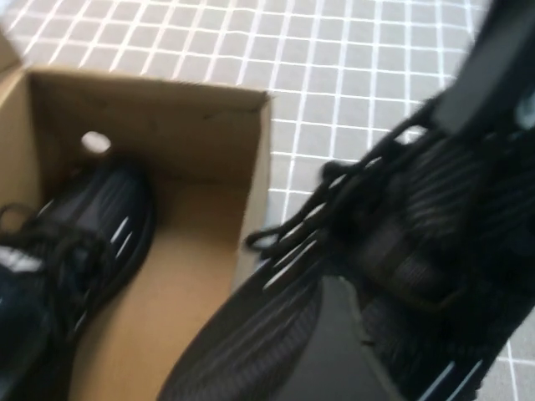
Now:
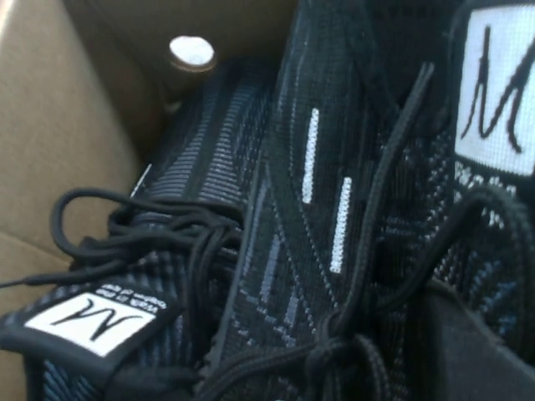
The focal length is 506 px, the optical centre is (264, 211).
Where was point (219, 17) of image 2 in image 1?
[115, 132]
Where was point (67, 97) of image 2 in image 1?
[14, 152]
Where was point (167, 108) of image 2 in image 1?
[71, 170]
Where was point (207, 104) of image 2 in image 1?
[95, 176]
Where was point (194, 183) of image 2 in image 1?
[74, 216]
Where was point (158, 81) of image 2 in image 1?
[69, 153]
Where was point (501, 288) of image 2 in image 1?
on the gripper
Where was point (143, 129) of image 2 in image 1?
[51, 179]
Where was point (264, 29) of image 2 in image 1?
[139, 145]
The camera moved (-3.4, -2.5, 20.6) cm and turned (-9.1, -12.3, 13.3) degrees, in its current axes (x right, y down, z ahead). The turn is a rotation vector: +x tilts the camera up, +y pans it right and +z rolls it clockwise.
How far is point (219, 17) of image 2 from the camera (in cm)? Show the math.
In image 1: (115, 132)
Lens distortion: small
With the camera's turn undone = (115, 132) rotated by (9.1, 12.3, -13.3) degrees = (201, 77)
Disparity in y = 77 - 17 = 60 px
Pixels from centre = 77 - 211 = -134 px
Depth = (focal length * move down - pixels from centre * move ahead) / disparity = (506 * (-2.5) - (-134) * 20.6) / 60 = (-1265 - (-2760.4)) / 60 = 1495.4 / 60 = 24.9 cm
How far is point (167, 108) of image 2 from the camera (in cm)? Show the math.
In image 1: (71, 170)
Lens distortion: small
With the camera's turn undone = (71, 170) rotated by (9.1, 12.3, -13.3) degrees = (171, 125)
Disparity in y = 125 - 108 = 17 px
Pixels from centre = 125 - 211 = -86 px
Depth = (focal length * move down - pixels from centre * move ahead) / disparity = (506 * (-2.5) - (-86) * 20.6) / 17 = (-1265 - (-1771.6)) / 17 = 506.6 / 17 = 29.8 cm
